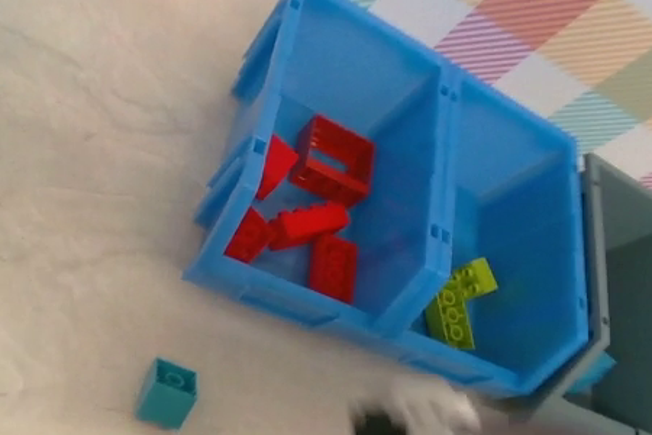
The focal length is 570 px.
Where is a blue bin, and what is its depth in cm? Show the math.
Location: (438, 181)
Endpoints: (300, 321), (386, 24)
Size in the image = sqrt((386 - 300)^2 + (321 - 24)^2) = 309 px
Real size: about 24.6 cm
Distance = focal length * real size / size in the image = 570 * 24.6 / 309 = 45.4 cm
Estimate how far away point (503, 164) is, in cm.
55.0
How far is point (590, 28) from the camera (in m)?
0.572
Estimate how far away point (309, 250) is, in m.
0.484
